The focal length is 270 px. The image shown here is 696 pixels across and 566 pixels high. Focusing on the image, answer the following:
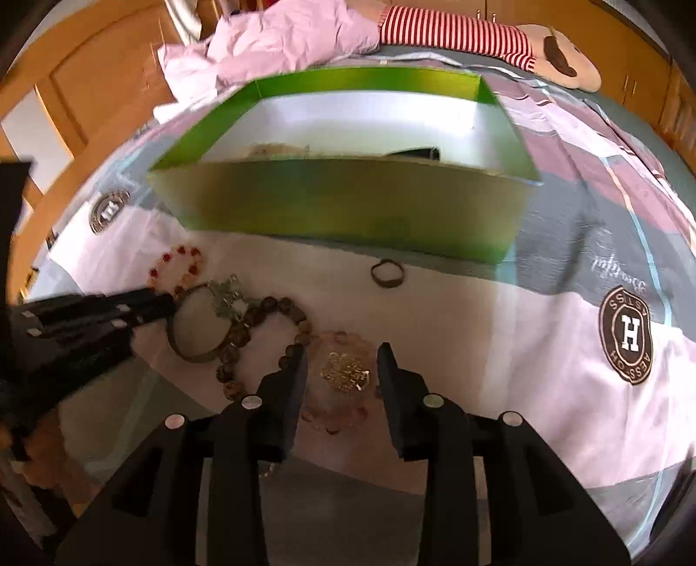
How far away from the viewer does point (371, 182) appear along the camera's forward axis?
13.3cm

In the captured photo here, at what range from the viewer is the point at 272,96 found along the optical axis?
0.274 metres

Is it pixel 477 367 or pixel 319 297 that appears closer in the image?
pixel 477 367

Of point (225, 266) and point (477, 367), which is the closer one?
point (477, 367)

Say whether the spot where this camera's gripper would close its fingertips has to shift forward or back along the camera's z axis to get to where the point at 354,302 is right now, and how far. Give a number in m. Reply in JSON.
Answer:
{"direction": "forward", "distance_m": 0.033}

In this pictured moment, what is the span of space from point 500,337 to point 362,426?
93 mm

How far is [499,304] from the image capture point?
147 mm

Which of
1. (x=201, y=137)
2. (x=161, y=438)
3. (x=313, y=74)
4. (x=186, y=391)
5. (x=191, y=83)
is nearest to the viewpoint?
(x=161, y=438)

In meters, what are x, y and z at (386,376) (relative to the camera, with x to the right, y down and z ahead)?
(0.016, 0.036, 0.098)

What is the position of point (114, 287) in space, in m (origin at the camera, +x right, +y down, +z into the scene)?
(-0.234, 0.004, 0.200)

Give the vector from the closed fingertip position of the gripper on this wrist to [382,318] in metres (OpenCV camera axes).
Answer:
(0.021, -0.016, 0.026)

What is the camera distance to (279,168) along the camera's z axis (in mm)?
138

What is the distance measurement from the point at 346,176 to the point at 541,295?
0.147 meters

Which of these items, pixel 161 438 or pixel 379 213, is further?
pixel 379 213

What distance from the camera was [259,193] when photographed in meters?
0.160

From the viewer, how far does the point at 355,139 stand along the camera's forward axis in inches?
10.16

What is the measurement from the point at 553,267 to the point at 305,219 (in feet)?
0.602

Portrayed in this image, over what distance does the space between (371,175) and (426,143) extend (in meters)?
0.163

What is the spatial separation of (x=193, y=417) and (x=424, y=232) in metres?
0.184

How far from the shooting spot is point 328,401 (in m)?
0.133

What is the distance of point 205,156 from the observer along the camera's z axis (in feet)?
0.740

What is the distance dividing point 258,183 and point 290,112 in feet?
0.698

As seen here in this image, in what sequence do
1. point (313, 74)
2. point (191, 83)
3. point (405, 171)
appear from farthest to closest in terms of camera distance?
point (191, 83) > point (313, 74) > point (405, 171)

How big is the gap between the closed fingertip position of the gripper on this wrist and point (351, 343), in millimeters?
20

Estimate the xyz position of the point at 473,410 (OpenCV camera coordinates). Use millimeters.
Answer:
(69, 68, 119)

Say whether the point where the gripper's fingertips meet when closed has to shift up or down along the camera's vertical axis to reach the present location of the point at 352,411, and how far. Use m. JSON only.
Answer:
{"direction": "down", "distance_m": 0.030}

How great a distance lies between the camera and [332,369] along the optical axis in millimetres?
142
